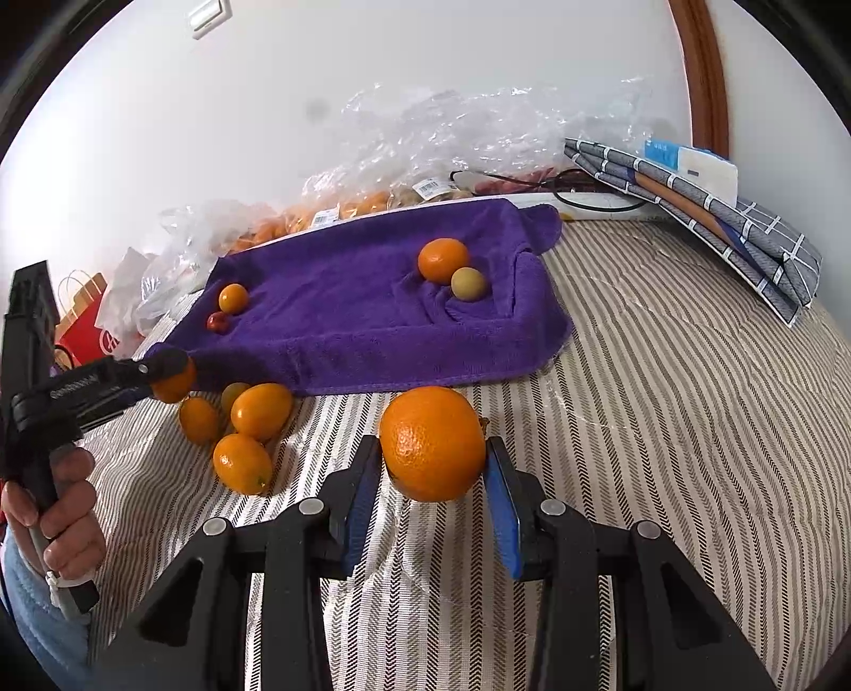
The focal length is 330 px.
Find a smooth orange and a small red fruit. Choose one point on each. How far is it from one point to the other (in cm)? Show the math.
Smooth orange: pixel (430, 430), depth ≈ 10.5 cm
Small red fruit: pixel (217, 322), depth ≈ 27.5 cm
Gap across the image ≈ 22.2 cm
Depth gap = 27.5 - 10.5 = 17.0 cm
Straight-line distance = sqrt(gap across the image^2 + depth gap^2) = sqrt(22.2^2 + 17.0^2) = 28.0 cm
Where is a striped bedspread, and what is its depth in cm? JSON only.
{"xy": [698, 416], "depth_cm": 12.6}
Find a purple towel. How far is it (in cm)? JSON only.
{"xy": [341, 315], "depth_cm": 25.2}
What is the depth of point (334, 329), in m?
0.240
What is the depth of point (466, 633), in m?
0.089
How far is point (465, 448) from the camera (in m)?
0.104
